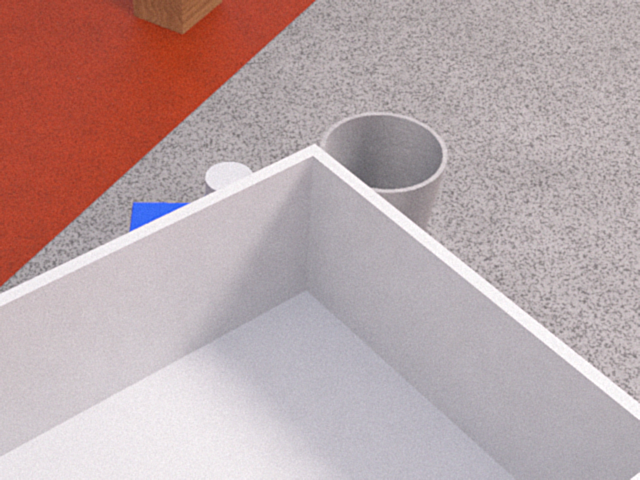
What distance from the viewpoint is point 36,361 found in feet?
2.454

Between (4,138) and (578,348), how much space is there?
132.9cm

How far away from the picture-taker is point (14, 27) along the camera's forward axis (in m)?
2.220

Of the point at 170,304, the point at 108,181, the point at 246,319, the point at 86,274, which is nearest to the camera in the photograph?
the point at 86,274

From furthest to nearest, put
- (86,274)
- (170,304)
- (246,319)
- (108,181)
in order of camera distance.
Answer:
(108,181)
(246,319)
(170,304)
(86,274)

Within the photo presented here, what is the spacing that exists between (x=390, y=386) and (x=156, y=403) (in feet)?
0.480

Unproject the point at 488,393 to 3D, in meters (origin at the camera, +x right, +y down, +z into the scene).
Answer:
(0.098, 0.089, 0.764)

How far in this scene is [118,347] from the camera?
79.0 cm

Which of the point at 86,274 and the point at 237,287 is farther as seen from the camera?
the point at 237,287

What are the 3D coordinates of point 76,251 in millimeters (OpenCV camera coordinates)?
(-169, 8, 910)

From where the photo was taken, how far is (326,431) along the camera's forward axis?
79.9 cm

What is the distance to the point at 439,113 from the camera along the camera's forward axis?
104.4 centimetres

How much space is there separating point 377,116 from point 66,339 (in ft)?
0.853

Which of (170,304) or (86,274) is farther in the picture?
(170,304)

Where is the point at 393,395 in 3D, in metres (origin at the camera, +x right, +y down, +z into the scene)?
(0.046, 0.097, 0.823)

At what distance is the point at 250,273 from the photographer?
0.835 metres

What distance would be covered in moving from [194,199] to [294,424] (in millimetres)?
222

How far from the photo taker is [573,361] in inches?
27.23

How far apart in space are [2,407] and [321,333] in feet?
0.704

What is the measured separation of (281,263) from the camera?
0.851 m

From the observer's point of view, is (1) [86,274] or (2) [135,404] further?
(2) [135,404]

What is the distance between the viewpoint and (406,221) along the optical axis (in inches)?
30.21

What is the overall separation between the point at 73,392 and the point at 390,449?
0.633 feet
